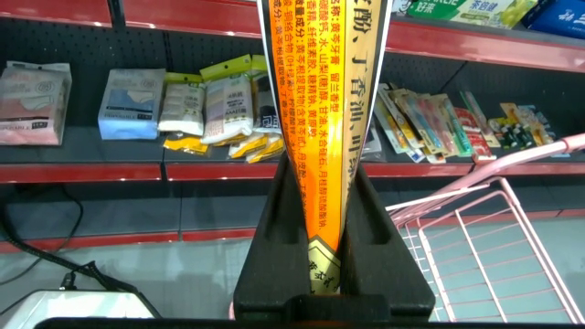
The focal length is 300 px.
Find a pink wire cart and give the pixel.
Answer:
[494,238]

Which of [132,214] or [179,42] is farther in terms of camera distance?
[132,214]

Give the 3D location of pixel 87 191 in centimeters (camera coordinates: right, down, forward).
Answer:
(-66.5, 8.2, 99.1)

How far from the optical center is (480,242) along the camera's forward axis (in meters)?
1.356

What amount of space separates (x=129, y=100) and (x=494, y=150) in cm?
102.3

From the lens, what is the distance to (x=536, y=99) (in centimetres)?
106.6

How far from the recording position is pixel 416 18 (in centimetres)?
41.6

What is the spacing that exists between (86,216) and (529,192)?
1.720 m

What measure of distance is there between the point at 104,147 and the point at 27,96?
0.191 m

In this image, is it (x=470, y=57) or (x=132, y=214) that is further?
(x=132, y=214)

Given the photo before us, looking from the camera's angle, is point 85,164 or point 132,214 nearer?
point 85,164

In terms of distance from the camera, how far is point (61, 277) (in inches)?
38.61

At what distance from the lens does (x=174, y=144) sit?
27.76 inches

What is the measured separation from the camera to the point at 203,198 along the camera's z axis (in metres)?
1.063

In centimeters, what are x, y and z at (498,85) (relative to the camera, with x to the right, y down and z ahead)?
(70.0, -27.2, 99.5)

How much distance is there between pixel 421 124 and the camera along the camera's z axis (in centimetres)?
86.6

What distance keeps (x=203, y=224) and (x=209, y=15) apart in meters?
0.800

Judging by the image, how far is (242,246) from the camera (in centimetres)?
113.0
